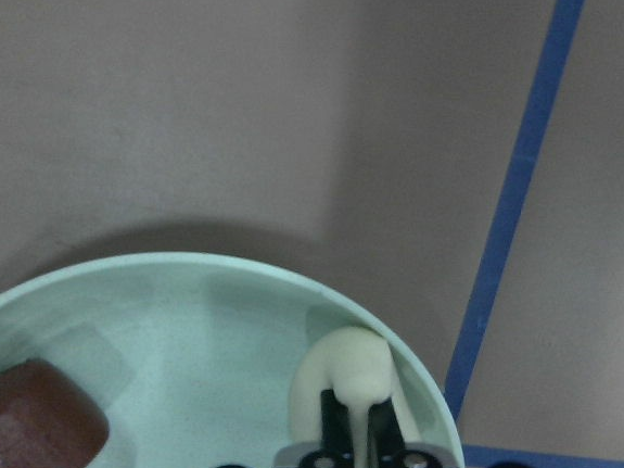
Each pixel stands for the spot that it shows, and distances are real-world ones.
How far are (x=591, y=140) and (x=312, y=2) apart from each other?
4.38 inches

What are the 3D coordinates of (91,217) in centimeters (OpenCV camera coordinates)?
(-7.3, -0.5, 16.7)

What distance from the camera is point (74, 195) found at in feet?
0.541

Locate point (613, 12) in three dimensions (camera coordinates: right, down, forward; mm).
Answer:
(104, -76, 172)

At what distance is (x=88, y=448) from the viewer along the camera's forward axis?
146 millimetres

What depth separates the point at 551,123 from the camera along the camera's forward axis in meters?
0.178

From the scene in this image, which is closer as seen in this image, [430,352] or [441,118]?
[441,118]

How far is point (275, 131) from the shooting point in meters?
0.168

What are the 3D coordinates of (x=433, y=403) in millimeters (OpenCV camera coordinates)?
(42, 58, 171)

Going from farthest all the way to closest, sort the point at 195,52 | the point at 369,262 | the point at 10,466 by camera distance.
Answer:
1. the point at 369,262
2. the point at 195,52
3. the point at 10,466

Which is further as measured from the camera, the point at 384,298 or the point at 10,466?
the point at 384,298

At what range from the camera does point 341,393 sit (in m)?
0.152

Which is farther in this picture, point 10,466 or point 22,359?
point 22,359

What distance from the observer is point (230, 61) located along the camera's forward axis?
0.529 feet

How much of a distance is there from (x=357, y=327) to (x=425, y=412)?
4.0 cm

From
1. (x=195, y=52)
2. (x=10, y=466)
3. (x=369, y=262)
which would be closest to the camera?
(x=10, y=466)

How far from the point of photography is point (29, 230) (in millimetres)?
166

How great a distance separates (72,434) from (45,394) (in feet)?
0.045

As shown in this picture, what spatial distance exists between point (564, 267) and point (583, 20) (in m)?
0.089

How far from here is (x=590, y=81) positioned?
17.6 cm

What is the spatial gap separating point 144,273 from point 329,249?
0.063 m

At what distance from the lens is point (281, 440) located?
7.50 inches

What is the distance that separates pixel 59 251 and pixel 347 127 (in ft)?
0.345
